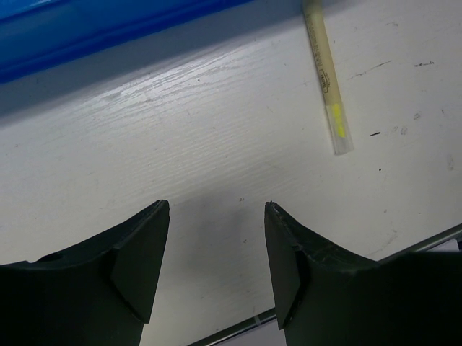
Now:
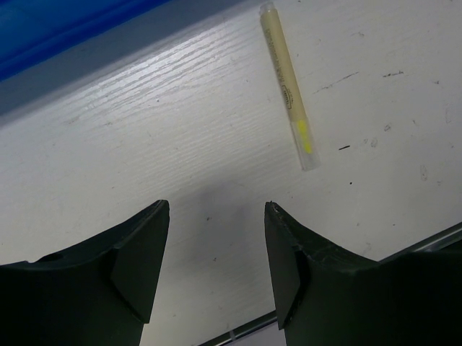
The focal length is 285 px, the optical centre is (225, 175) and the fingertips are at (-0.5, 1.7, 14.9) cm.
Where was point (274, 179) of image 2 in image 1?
[307, 162]
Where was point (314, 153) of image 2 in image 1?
[347, 138]
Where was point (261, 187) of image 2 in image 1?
[294, 170]
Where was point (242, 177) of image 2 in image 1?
[276, 159]
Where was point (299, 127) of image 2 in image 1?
[334, 111]
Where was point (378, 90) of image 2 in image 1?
[409, 79]
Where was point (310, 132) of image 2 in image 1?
[344, 116]
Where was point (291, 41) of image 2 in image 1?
[330, 27]
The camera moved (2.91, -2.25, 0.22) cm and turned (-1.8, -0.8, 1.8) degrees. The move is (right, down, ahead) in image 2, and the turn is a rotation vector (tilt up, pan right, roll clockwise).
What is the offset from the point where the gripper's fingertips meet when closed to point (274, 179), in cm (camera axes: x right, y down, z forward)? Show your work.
Match in image 1: (307, 162)
Lens distortion: small
Corrected for the turn = (307, 162) rotated by (1.8, 0.8, -1.8) degrees = (311, 150)
Disparity in x = 311 - 274 = 37 px
Pixels from centre = 311 - 225 = 86 px
Depth = (focal length * move right - pixels from centre * move ahead) / disparity = (285 * 2.91 - 86 * 0.22) / 37 = (829.35 - 18.92) / 37 = 810.43 / 37 = 21.9 cm
Right of the camera = (x - centre x) * depth / focal length = (274 - 225) * 21.9 / 285 = 3.8 cm
Down from the camera = (y - centre y) * depth / focal length = (179 - 175) * 21.9 / 285 = 0.3 cm
Offset = (right, down, depth) - fingertips = (3.8, 0.3, 21.9) - (-0.5, 1.7, 14.9) = (4.3, -1.4, 7.0) cm
Would closing now pinch that exact spot? no
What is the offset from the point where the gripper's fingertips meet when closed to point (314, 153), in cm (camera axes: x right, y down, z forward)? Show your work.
Match in image 1: (347, 138)
Lens distortion: small
Corrected for the turn = (347, 138) rotated by (1.8, 0.8, -1.8) degrees = (351, 125)
Disparity in x = 351 - 314 = 37 px
Pixels from centre = 351 - 225 = 126 px
Depth = (focal length * move right - pixels from centre * move ahead) / disparity = (285 * 2.91 - 126 * 0.22) / 37 = (829.35 - 27.72) / 37 = 801.63 / 37 = 21.7 cm
Right of the camera = (x - centre x) * depth / focal length = (314 - 225) * 21.7 / 285 = 6.8 cm
Down from the camera = (y - centre y) * depth / focal length = (153 - 175) * 21.7 / 285 = -1.7 cm
Offset = (right, down, depth) - fingertips = (6.8, -1.7, 21.7) - (-0.5, 1.7, 14.9) = (7.3, -3.4, 6.8) cm
Would closing now pinch that exact spot? no
